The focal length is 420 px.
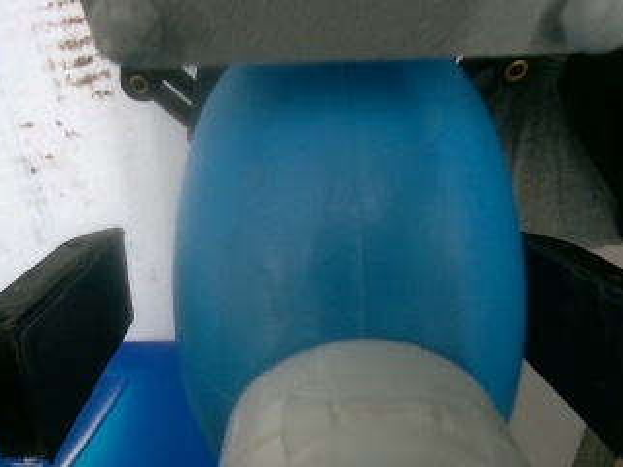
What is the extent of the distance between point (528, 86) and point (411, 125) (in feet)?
1.465

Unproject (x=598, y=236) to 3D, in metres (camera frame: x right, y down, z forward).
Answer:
(0.309, 0.003, 0.486)

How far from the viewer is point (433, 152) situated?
0.075m

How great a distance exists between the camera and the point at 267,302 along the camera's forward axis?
0.076m

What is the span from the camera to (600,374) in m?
0.081

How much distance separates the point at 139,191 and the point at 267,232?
24.1cm

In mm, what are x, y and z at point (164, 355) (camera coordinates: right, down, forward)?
(-115, 95, 321)

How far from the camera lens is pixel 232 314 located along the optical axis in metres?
0.080

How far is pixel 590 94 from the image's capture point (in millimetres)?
387

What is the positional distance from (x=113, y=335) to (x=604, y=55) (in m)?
0.424

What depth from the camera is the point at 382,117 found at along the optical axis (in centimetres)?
8.1

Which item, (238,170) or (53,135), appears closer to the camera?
(238,170)

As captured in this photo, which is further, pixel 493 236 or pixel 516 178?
pixel 516 178

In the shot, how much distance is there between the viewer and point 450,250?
0.218ft

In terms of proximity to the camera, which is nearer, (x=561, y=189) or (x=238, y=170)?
(x=238, y=170)

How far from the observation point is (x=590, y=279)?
83 millimetres

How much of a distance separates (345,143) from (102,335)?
6.2 cm

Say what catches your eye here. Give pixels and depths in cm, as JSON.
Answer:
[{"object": "bottle", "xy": [349, 224], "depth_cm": 6.5}]
